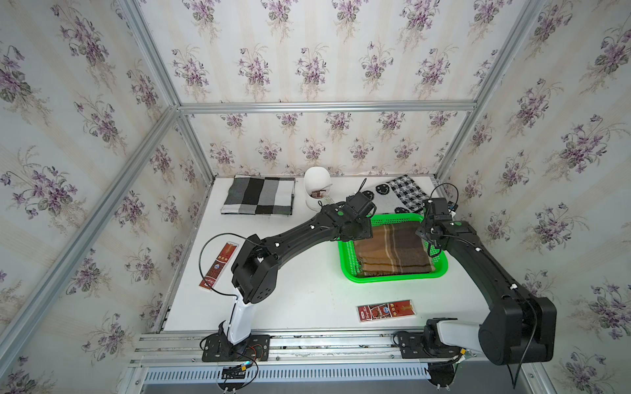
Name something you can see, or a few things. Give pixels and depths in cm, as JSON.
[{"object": "black white checkered scarf", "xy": [247, 195], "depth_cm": 112.2}, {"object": "red flat packet front", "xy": [401, 308], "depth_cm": 80.9}, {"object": "aluminium front rail frame", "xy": [336, 362], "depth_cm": 73.1}]
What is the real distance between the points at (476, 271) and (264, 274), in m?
0.438
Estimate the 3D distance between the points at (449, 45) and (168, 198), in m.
1.174
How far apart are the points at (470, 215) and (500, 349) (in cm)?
75.6
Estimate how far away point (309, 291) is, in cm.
86.7
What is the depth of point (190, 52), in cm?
83.0
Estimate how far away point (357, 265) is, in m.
0.925
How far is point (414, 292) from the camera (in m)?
0.853
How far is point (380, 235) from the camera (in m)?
0.961
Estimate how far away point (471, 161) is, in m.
1.039
